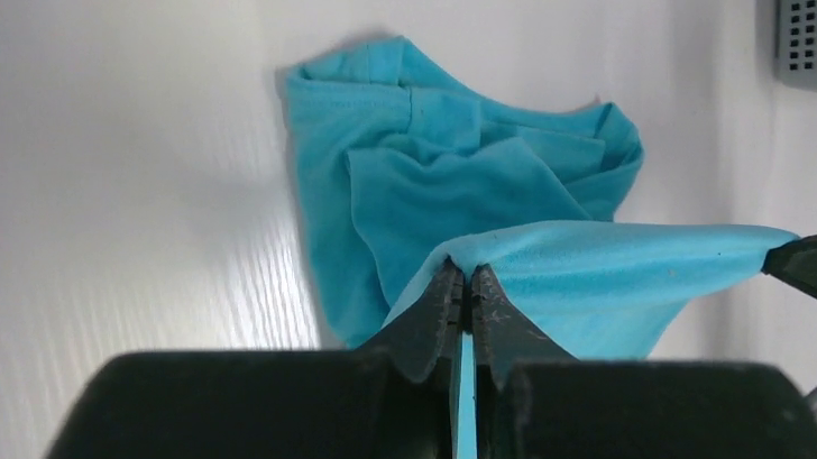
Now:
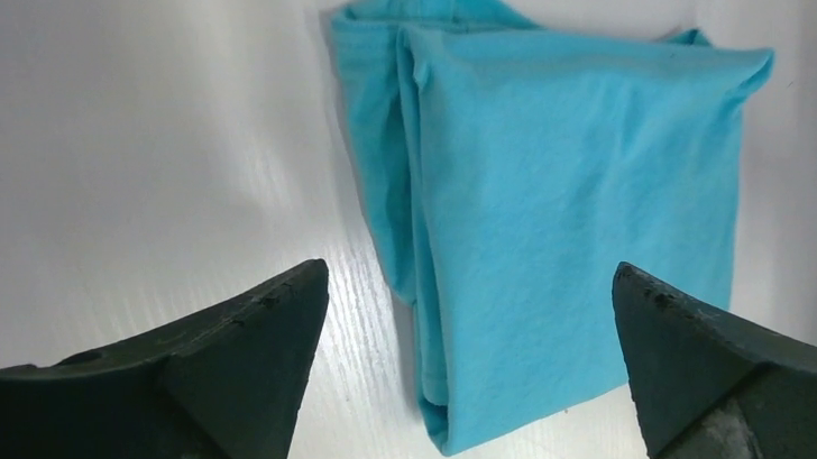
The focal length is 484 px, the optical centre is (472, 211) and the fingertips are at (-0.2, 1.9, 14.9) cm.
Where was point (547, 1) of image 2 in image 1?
[480, 65]
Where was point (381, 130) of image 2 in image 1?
[327, 174]
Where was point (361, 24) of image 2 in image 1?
[314, 83]
